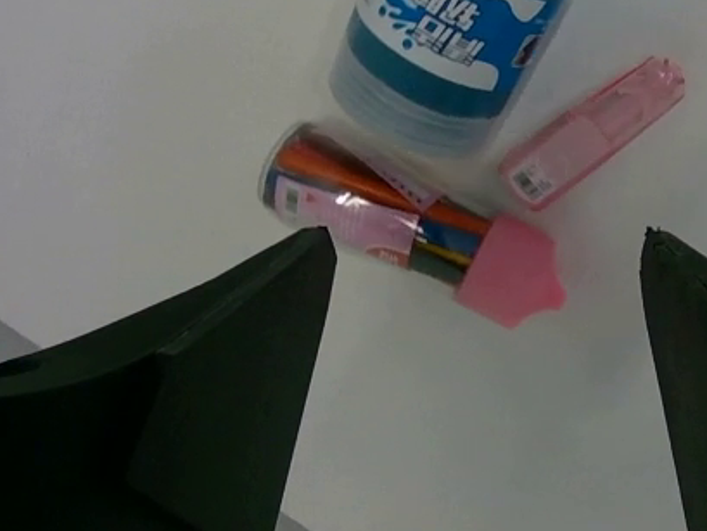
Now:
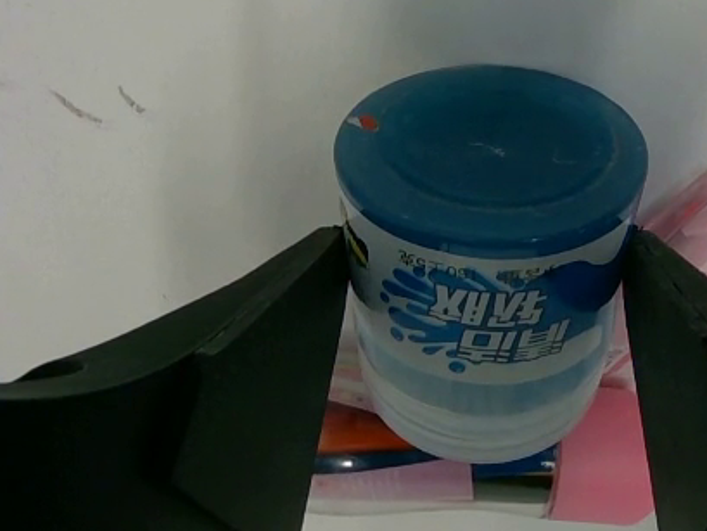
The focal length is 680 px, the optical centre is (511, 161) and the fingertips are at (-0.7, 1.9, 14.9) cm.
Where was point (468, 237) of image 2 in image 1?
out of view
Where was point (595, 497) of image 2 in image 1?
[492, 292]
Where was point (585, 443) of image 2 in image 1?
[499, 246]
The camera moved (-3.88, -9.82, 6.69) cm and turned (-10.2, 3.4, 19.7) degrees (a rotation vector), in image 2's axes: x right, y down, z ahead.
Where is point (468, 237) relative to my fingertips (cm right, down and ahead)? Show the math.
Same point in image 1: out of view, so can't triangulate
Depth ≈ 11.6 cm
Right of the camera = (x - centre x) × depth / focal length = (468 - 511) × 11.6 / 680 = -0.7 cm
Down from the camera = (y - centre y) × depth / focal length = (237 - 161) × 11.6 / 680 = 1.3 cm
From the fingertips = (right, down, depth) - fingertips = (-0.7, 1.3, 11.6) - (-0.7, 1.9, 14.9) = (0.0, -0.6, -3.3) cm
If I closed now, would that point be between the fingertips? no
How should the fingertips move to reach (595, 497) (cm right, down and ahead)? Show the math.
Same point in image 1: (492, 292)
Lens distortion: small
Without the rotation = (492, 292) rotated by (10.2, -3.4, -19.7) degrees = (477, 177)
Shift in y = 177 - 497 = -320 px
Pixels from centre = 177 - 161 = 16 px
Depth = (focal length × move down - pixels from centre × move ahead) / shift = (680 × (-9.82) - 16 × 6.69) / (-320) = (-6677.6 - 107.04) / (-320) = -6784.64 / (-320) = 21.2 cm
Right of the camera = (x - centre x) × depth / focal length = (595 - 511) × 21.2 / 680 = 2.6 cm
Down from the camera = (y - centre y) × depth / focal length = (497 - 161) × 21.2 / 680 = 10.5 cm
From the fingertips = (right, down, depth) - fingertips = (2.6, 10.5, 21.2) - (-0.7, 1.9, 14.9) = (3.3, 8.6, 6.3) cm
If I closed now, would that point be between the fingertips? no
